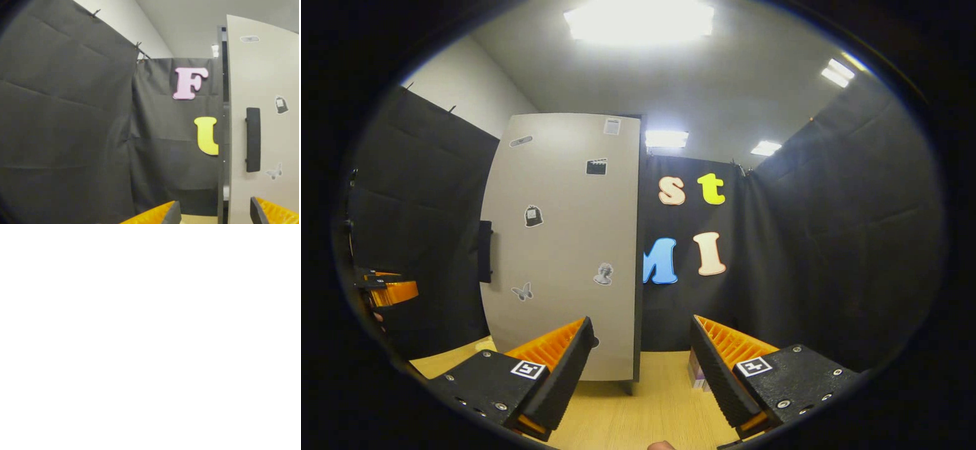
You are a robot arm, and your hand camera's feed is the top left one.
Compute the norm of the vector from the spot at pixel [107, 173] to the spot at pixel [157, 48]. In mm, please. Approx. 2317 millimetres
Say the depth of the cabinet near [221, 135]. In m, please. Approx. 0.366 metres
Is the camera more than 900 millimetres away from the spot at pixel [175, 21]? Yes
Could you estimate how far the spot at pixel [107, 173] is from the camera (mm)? Approx. 936 millimetres
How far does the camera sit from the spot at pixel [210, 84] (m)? Approx. 1.194 metres
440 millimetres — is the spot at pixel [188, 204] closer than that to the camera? No
